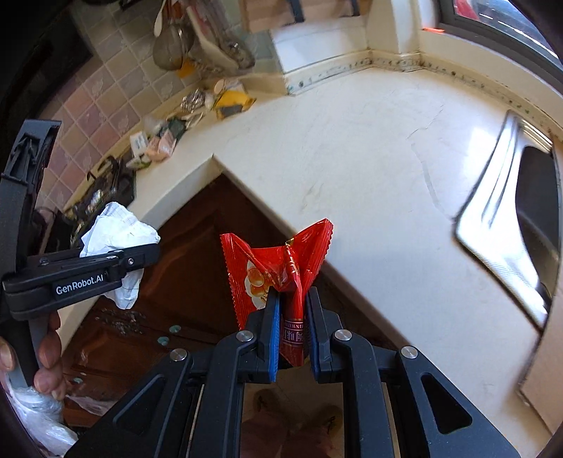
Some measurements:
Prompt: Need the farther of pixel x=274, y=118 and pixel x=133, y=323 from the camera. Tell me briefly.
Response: I think pixel x=133, y=323.

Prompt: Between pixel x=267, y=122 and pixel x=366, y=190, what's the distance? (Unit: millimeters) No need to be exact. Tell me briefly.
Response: Somewhere around 207 mm.

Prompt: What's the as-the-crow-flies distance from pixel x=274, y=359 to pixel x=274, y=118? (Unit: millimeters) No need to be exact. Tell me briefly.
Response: I get 332 mm.

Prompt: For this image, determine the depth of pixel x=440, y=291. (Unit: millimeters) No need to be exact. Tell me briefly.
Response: About 124 mm from the camera.

